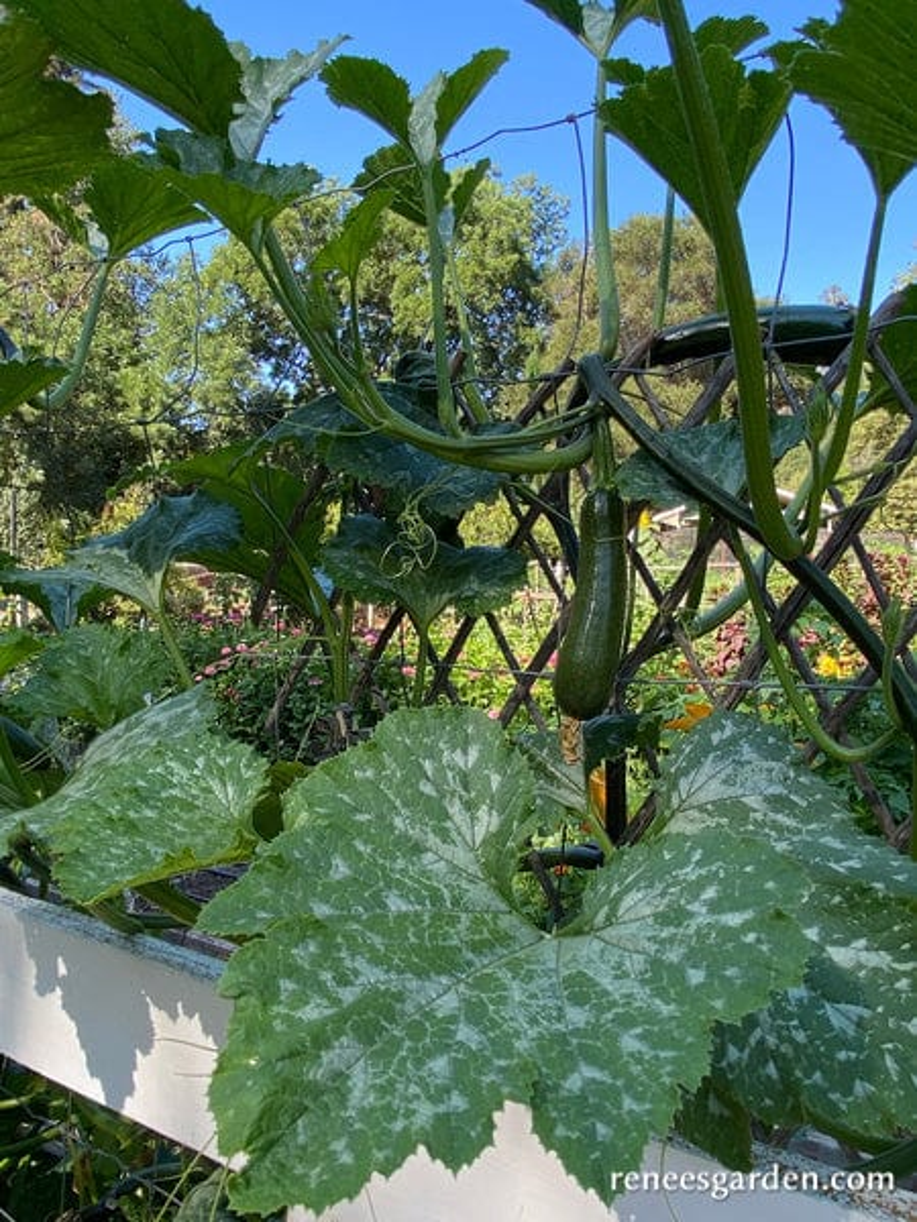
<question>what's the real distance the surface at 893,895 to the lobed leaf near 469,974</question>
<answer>The surface at 893,895 and the lobed leaf near 469,974 are 27.4 cm apart.</answer>
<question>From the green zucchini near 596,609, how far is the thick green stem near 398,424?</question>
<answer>Measured in 3D, the distance from the green zucchini near 596,609 to the thick green stem near 398,424 is 20.6 cm.</answer>
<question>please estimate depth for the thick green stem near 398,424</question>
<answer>From the lens, the thick green stem near 398,424 is about 105.5 cm away.</answer>
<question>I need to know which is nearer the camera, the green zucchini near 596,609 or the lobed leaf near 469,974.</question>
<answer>Weighing the green zucchini near 596,609 against the lobed leaf near 469,974 for camera distance, the nearer is the lobed leaf.</answer>
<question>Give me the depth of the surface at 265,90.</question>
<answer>The estimated depth of the surface at 265,90 from the camera is 103.8 cm.</answer>
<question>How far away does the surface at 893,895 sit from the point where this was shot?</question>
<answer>The z-distance from the camera to the surface at 893,895 is 89.1 cm.</answer>
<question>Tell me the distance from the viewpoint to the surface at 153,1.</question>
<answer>The distance between the lens and the surface at 153,1 is 96.8 cm.</answer>
